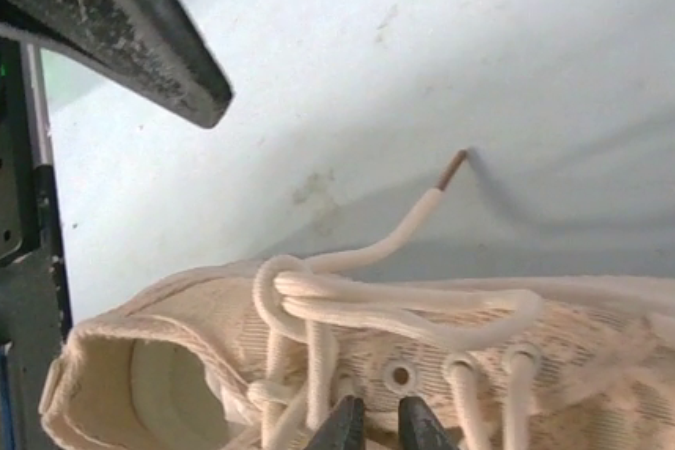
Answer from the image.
By my estimate, the shoe @ [669, 405] is 6in from the camera.
To center on the shoe @ [669, 405], the arm must translate right.
